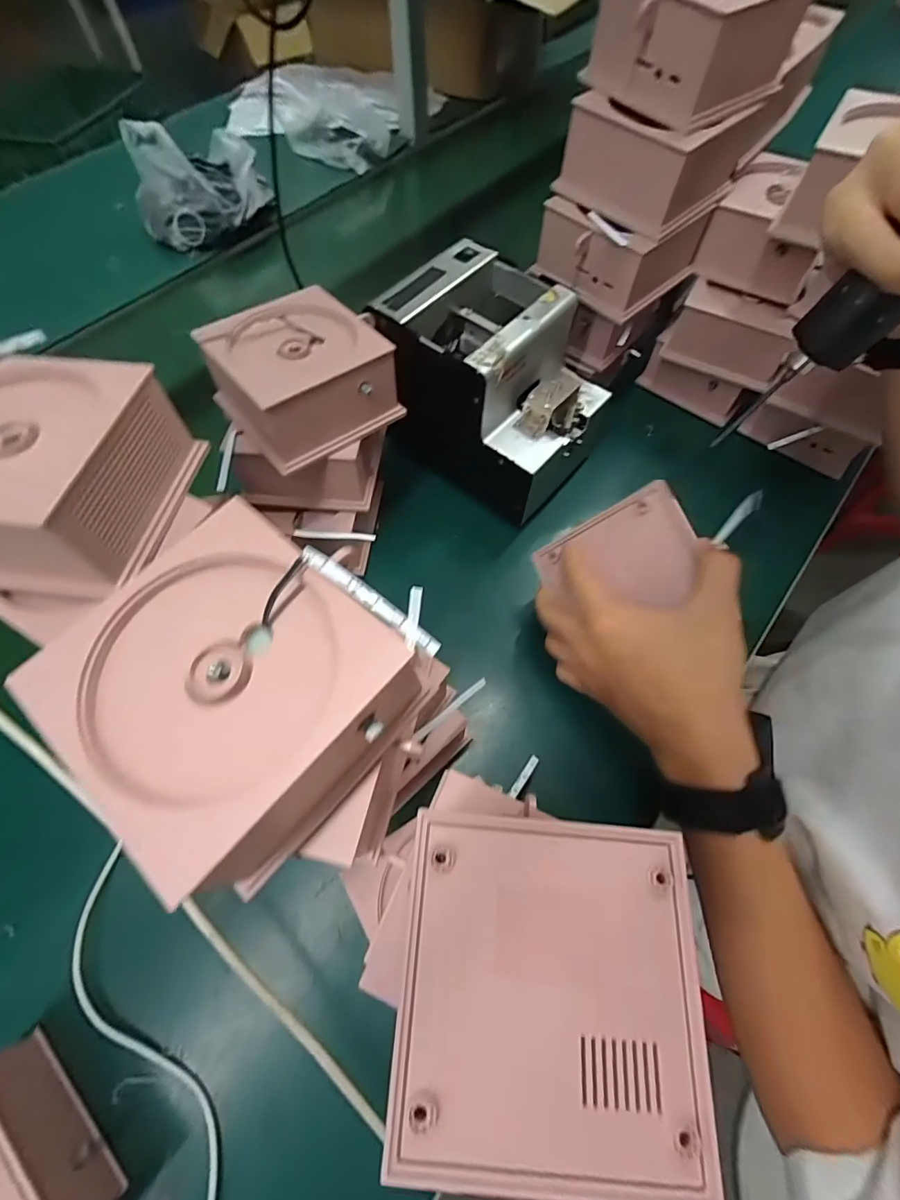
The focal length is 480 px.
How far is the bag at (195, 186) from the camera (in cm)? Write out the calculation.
Opposite edges: (136, 191), (272, 191)
Real size ≈ 19.8 cm
Apparent size = 272 − 136 = 136 px
Distance from the camera = focal length × real size / apparent size = 480 × 19.8 / 136 = 69.9 cm
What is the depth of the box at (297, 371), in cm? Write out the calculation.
Opposite edges: (225, 414), (394, 346)
Real size ≈ 13.6 cm
Apparent size = √((394 − 225)² + (414 − 346)²) = 182 px
Distance from the camera = focal length × real size / apparent size = 480 × 13.6 / 182 = 35.9 cm
